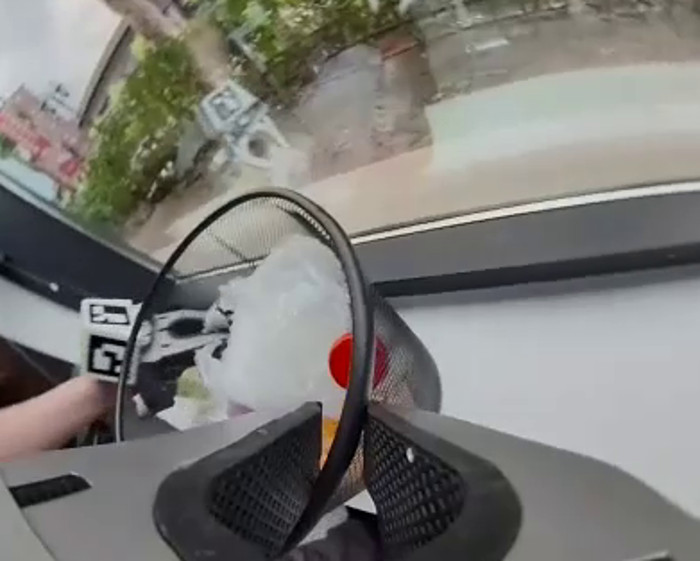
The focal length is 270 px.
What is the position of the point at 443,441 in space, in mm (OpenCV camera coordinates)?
(29, 49, 74)

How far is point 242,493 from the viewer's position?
62mm

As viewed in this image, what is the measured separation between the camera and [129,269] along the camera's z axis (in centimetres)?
52.7

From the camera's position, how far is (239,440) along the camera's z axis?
7.4 cm

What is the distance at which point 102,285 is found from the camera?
1.553 ft

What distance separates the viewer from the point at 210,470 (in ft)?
0.18

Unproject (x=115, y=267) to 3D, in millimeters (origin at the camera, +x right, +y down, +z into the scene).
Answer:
(-537, -27, 499)

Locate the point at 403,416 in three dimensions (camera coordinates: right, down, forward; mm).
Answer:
(20, 51, 94)

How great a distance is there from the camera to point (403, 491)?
7.8 cm

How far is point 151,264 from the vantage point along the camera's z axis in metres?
0.57

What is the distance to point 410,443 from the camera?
7.9 cm

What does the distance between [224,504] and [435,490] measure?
5.8 cm

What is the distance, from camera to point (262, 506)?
0.07m
